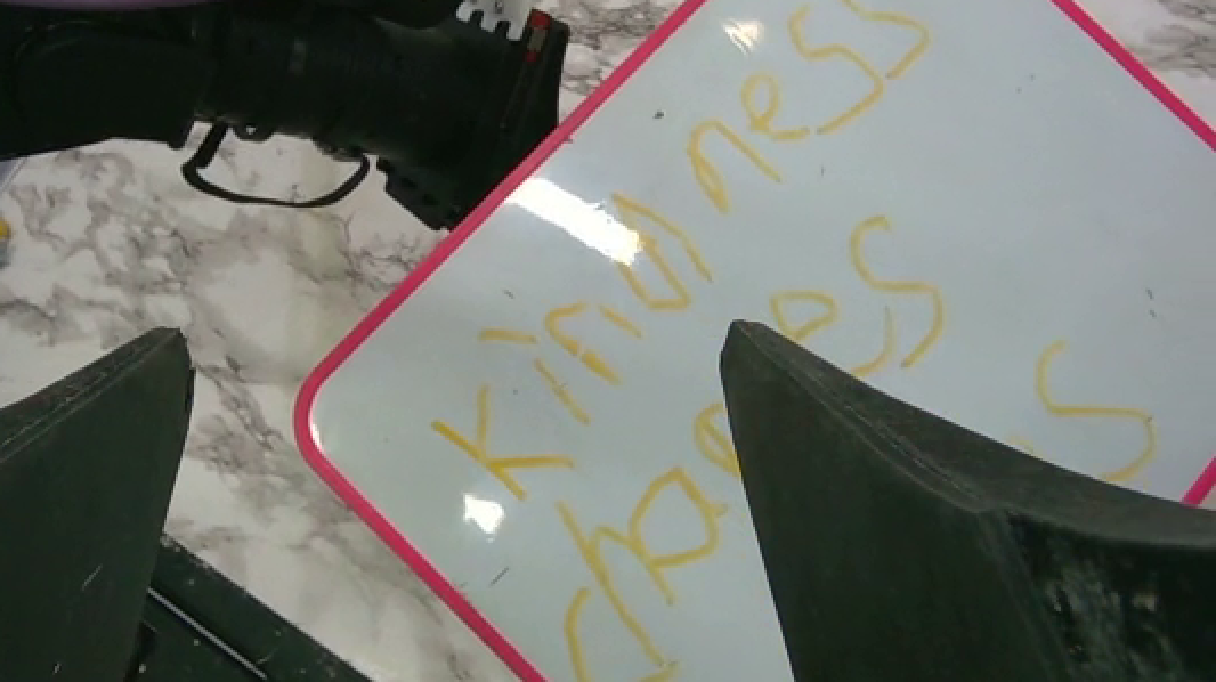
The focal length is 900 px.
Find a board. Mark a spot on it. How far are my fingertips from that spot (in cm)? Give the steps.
Where the fingertips would meet: pixel (455, 349), depth ~ 14.9 cm
Board: pixel (884, 151), depth ~ 35.5 cm
Forward = object depth - fingertip depth = 35.5 - 14.9 = 20.6 cm
Right of the fingertips ~ 16.2 cm
Down from the fingertips ~ -5.1 cm
Total distance = sqrt(forward**2 + right**2 + down**2) = sqrt(20.6**2 + 16.2**2 + (-5.1)**2) = 26.7 cm
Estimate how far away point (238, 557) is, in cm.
49.1
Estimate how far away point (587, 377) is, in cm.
33.5
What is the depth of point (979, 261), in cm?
35.1
